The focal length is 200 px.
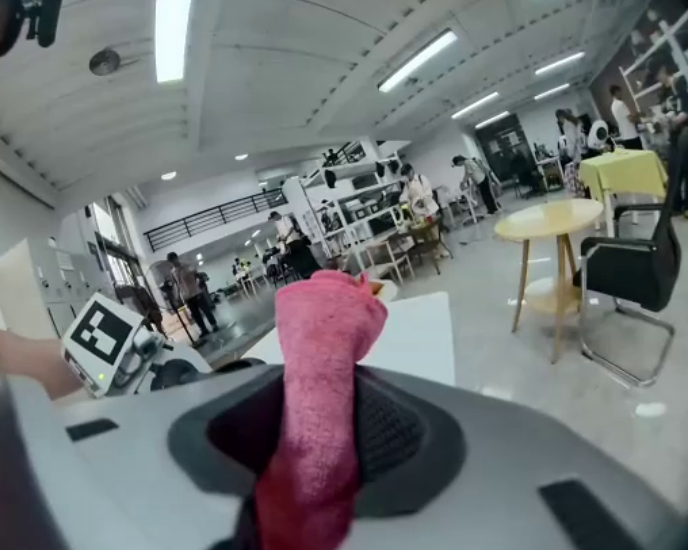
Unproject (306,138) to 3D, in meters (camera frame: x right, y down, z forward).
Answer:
(-0.598, -2.362, 3.072)

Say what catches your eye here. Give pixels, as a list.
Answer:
- cloth [331, 324]

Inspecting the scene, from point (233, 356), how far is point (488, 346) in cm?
238.9

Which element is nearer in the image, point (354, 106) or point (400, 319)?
point (400, 319)

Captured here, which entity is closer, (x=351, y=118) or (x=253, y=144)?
(x=253, y=144)

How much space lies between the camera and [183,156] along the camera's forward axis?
1861 millimetres

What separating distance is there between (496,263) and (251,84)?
351.3cm

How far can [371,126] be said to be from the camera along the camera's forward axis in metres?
4.044

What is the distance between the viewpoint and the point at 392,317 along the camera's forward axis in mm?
614

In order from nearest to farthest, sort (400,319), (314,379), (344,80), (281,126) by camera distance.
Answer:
(314,379) < (400,319) < (344,80) < (281,126)

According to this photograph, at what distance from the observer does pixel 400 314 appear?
2.002ft

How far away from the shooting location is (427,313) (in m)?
0.557

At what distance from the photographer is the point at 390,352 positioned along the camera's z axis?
1.521 ft

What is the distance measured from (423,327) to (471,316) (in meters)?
1.462

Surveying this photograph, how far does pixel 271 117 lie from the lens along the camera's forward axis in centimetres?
234.1

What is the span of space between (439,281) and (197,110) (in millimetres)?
3320

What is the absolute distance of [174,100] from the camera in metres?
1.186

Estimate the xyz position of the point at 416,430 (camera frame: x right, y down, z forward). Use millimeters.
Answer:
(31, 62, 71)
